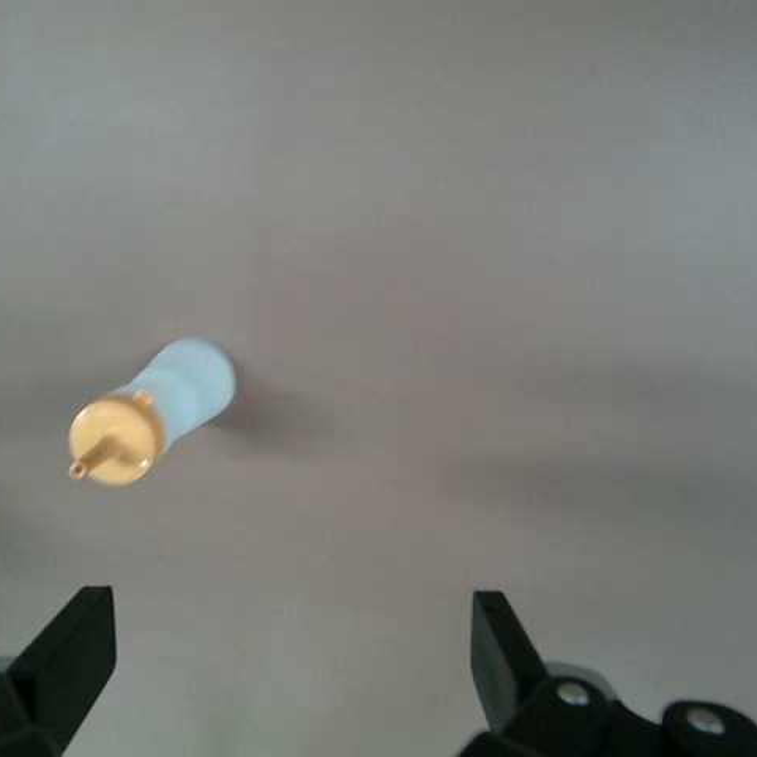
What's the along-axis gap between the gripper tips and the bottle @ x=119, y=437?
0.20 m.
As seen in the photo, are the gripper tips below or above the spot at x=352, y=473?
Below.
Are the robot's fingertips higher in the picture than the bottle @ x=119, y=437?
No.
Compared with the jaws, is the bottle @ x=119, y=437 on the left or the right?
Left.
